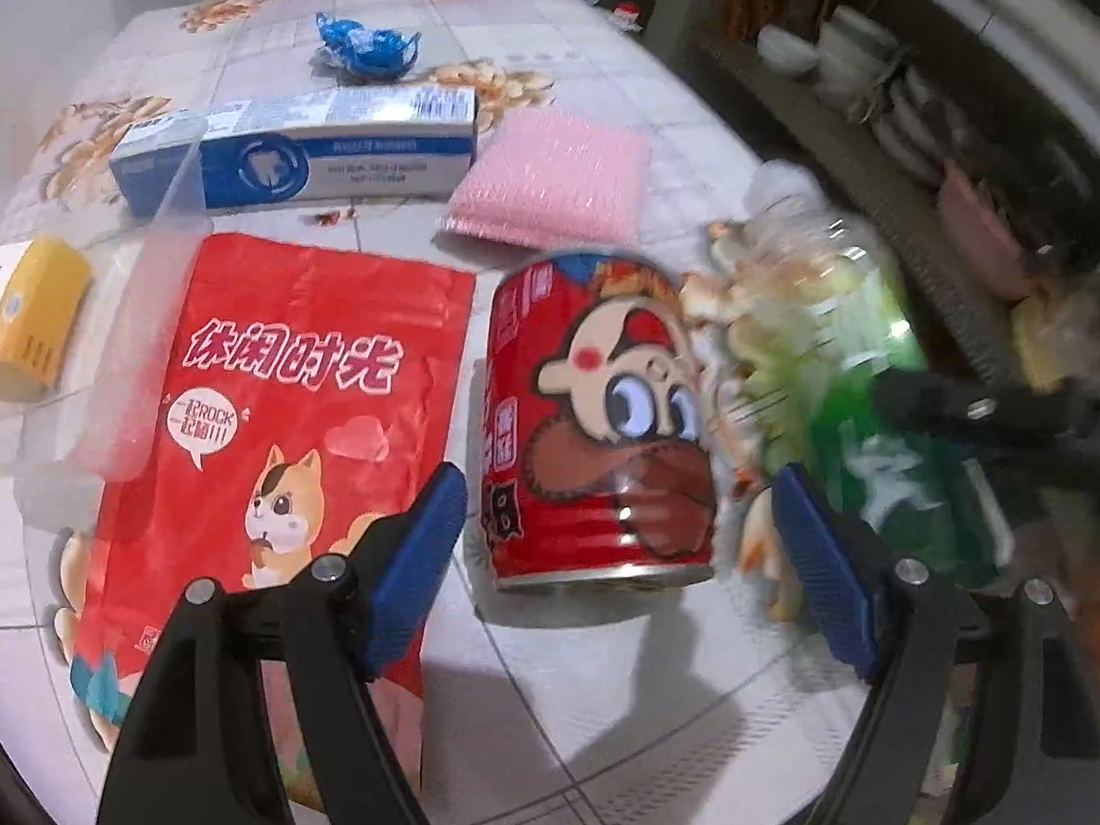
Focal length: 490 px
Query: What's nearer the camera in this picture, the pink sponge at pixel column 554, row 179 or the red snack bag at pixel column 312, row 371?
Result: red snack bag
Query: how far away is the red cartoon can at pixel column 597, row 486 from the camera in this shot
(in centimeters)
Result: 10.0
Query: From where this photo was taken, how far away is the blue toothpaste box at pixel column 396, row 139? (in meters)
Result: 0.183
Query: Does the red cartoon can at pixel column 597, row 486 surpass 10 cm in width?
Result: no
